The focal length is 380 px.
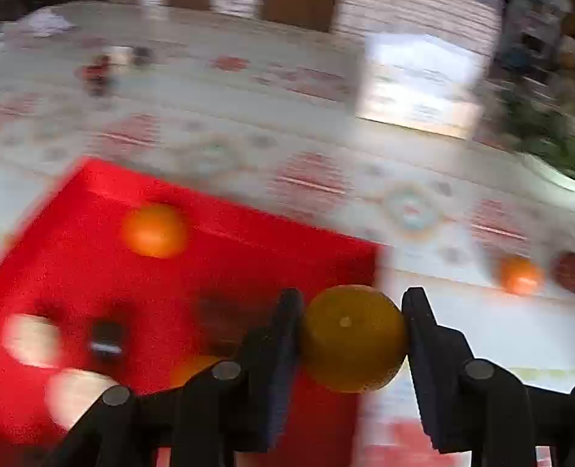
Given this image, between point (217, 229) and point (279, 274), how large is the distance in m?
0.054

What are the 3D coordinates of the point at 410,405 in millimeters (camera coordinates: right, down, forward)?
(68, 104, 198)

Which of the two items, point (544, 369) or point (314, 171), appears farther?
point (314, 171)

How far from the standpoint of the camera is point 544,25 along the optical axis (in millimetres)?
2689

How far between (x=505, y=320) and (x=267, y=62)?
433 mm

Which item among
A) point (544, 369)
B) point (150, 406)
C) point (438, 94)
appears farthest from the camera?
point (438, 94)

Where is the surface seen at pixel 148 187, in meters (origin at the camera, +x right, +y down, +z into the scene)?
(-0.099, -0.030, 0.251)

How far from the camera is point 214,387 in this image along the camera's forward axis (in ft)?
0.244

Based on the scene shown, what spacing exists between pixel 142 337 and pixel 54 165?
19.5 cm

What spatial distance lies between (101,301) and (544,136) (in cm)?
49.6

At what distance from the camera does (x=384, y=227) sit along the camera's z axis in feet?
0.973

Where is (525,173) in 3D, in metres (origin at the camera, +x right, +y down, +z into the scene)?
(0.293, -0.071, 0.391)

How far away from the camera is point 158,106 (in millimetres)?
371

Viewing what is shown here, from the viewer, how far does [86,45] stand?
1.533 feet

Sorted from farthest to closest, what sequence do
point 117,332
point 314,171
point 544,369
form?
point 314,171 → point 544,369 → point 117,332

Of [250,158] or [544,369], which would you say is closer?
[544,369]

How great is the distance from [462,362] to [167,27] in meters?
0.648

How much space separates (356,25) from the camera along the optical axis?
778 millimetres

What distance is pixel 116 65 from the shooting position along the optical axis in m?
0.427

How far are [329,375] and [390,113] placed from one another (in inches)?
13.94

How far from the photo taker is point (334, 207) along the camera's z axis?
11.97 inches

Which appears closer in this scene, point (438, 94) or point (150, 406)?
point (150, 406)

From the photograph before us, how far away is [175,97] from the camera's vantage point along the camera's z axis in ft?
1.273
